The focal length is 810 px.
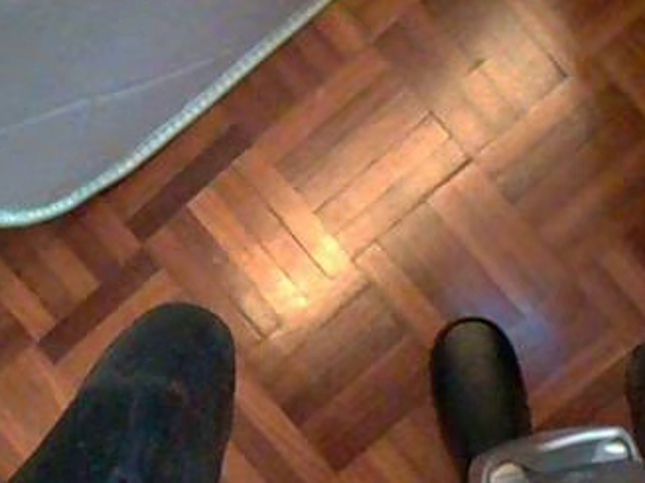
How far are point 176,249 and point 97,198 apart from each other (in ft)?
0.255

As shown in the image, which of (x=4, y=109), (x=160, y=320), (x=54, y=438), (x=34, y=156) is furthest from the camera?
(x=34, y=156)

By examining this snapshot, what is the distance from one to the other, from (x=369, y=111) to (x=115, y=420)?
1.979 feet

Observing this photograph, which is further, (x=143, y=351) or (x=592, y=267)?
(x=592, y=267)

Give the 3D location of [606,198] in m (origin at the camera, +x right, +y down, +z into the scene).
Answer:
(0.229, -0.035, 0.634)

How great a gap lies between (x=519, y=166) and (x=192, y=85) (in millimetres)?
264

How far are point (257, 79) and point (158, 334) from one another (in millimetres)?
597

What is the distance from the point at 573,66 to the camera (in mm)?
641

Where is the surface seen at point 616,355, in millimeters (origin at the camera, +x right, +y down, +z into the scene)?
(238, 93, 627)

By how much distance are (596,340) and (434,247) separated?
5.99 inches

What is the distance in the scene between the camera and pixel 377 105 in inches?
25.86

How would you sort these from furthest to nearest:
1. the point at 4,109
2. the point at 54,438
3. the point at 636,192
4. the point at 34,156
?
the point at 636,192 → the point at 34,156 → the point at 4,109 → the point at 54,438

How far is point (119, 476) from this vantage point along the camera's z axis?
0.208ft

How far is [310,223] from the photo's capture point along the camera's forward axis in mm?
660

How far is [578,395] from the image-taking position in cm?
62.9

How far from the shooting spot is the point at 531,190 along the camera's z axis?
0.641 metres

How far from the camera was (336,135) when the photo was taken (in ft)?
2.165

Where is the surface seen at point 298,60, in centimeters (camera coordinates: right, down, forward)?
(-1.9, -14.6, 66.4)

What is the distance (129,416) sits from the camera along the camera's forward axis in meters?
0.070

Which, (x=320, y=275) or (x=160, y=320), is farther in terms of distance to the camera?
(x=320, y=275)

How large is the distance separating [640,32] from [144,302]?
0.458 metres

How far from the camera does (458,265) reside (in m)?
0.646

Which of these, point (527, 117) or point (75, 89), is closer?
point (75, 89)
